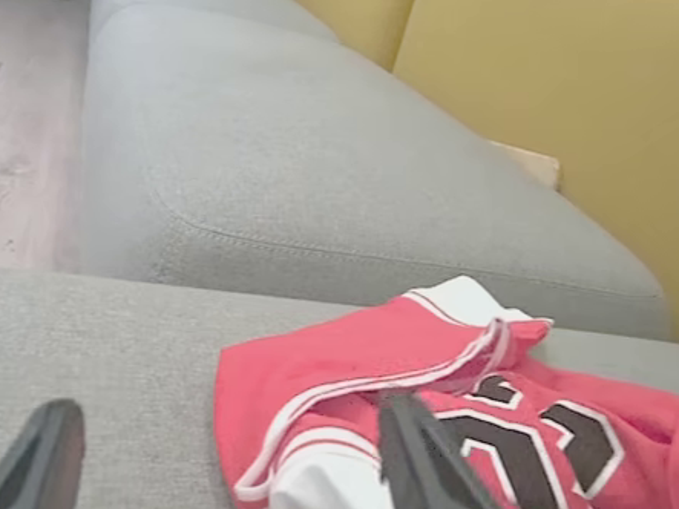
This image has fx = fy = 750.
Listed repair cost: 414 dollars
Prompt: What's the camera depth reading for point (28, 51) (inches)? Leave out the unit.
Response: 94.1

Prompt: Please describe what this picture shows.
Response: The picture shows a red and white garment with black markings lying crumpled on a grey upholstered surface, with grey and yellow cushions behind it and two dark gripper fingers at the lower edge.

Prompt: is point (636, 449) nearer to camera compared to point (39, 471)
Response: no

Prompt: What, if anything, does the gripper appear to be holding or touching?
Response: The right finger of the gripper appears to be against or just over the red and white fabric, with nothing clearly held between the fingers.

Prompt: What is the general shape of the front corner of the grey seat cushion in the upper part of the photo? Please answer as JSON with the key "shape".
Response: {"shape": "rounded"}

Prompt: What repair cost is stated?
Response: 414 dollars

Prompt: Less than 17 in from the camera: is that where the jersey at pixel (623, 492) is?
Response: yes

